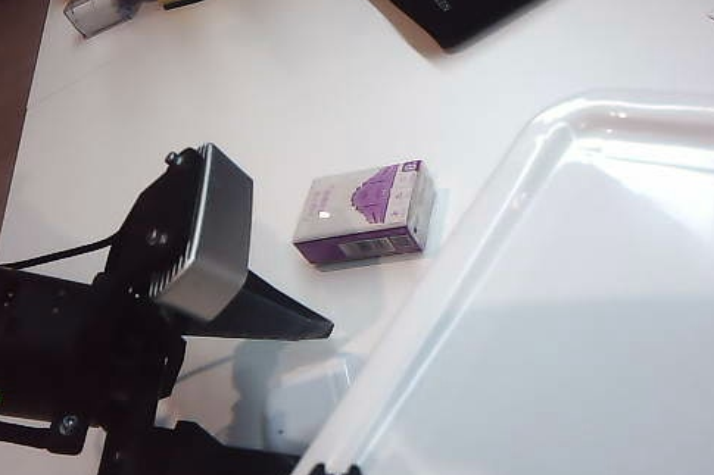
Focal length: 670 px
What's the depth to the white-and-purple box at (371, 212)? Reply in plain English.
The range from the camera to the white-and-purple box at (371, 212) is 37.9 cm.
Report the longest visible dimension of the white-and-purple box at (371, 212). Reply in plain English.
The object referred to as the white-and-purple box at (371, 212) is roughly 8.0 cm long.
